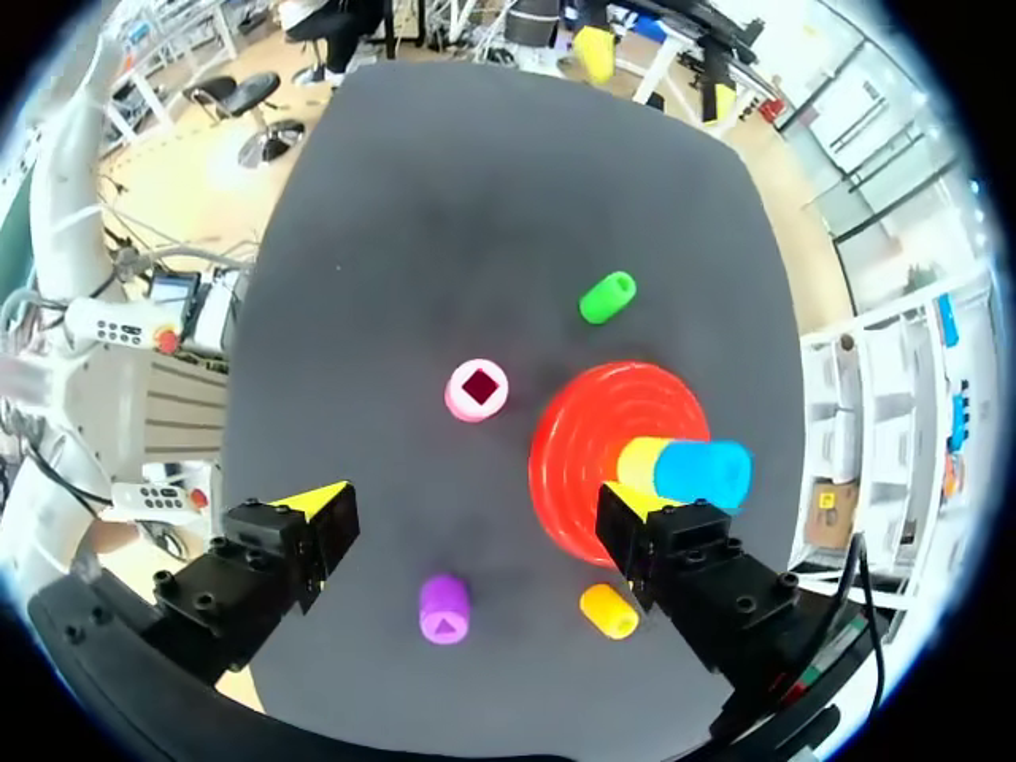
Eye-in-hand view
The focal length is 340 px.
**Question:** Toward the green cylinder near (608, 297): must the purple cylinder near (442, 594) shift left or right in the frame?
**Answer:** right

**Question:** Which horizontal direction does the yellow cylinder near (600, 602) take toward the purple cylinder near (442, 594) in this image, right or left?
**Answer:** left

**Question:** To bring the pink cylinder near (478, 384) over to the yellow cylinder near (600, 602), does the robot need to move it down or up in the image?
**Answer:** down

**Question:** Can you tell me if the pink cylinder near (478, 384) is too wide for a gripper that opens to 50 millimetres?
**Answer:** no

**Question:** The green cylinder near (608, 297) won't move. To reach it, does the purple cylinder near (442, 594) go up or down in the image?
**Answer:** up

